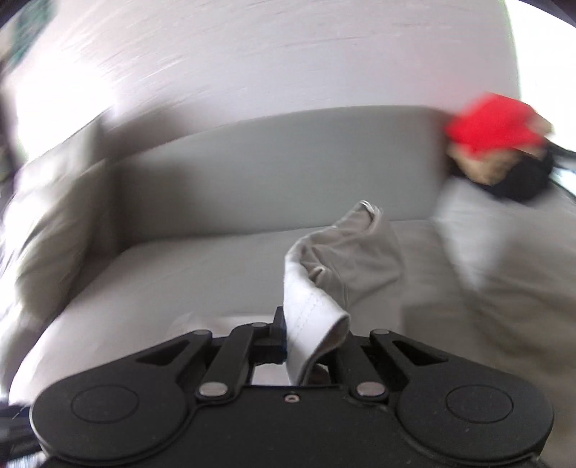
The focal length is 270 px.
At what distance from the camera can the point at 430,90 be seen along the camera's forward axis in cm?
51.7

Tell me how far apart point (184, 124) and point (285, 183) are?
410 millimetres

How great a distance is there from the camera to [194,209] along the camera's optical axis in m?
0.649

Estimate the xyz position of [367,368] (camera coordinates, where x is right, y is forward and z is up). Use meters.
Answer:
(0.020, 0.066, -0.032)

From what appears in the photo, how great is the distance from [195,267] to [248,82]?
1.644ft

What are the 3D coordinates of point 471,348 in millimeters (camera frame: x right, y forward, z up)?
(192, 232, -108)

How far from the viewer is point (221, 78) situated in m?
0.610

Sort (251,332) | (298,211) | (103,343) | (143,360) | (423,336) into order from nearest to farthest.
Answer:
(143,360)
(251,332)
(423,336)
(103,343)
(298,211)

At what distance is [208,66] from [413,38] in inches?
21.54

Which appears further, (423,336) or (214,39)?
(214,39)

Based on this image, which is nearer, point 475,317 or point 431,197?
point 475,317

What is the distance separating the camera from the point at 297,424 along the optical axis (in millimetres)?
47

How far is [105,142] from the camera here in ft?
1.971

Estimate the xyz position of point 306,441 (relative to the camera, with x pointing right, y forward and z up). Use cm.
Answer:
(0.2, 4.2, -3.7)

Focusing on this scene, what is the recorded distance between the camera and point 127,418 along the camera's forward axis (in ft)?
0.131

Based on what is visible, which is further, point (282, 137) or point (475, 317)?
point (282, 137)

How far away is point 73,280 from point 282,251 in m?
0.549

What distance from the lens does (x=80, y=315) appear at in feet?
1.283

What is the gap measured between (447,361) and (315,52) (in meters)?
0.702

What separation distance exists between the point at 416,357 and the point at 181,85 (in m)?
0.850

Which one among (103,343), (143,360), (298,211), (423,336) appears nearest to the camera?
(143,360)

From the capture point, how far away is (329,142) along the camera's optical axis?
1.756 feet

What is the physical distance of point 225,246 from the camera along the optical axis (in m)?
0.520
